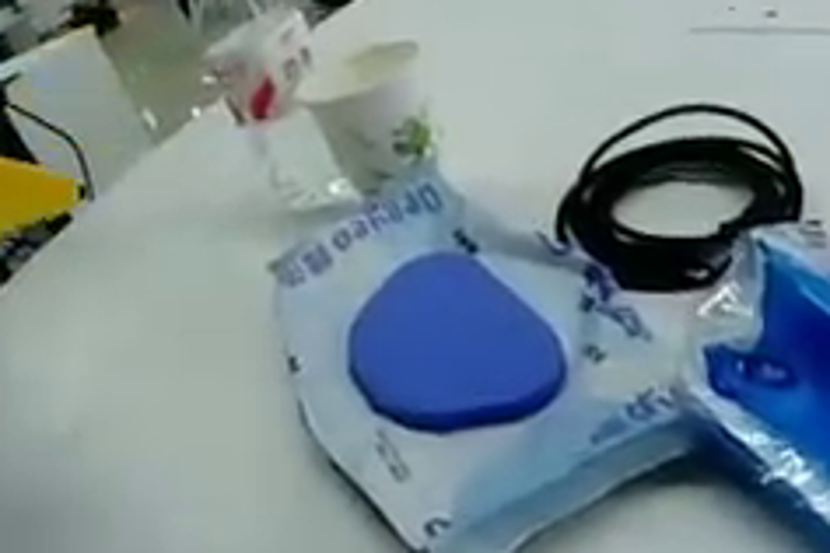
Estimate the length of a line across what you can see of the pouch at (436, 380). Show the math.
Real span: about 13.0 cm
Edge pixels: (325, 449), (605, 277)
Span in the image = sqrt((605 - 325)^2 + (449 - 277)^2) = 329 px
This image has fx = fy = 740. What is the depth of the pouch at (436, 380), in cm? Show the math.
Depth = focal length * real span / span in the image = 740 * 13.0 / 329 = 29.2 cm
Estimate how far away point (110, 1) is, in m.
5.04
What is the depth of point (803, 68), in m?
0.39
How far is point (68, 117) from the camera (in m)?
1.81
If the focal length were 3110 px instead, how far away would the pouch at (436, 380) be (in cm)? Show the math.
Depth = focal length * real span / span in the image = 3110 * 13.0 / 329 = 122.9 cm
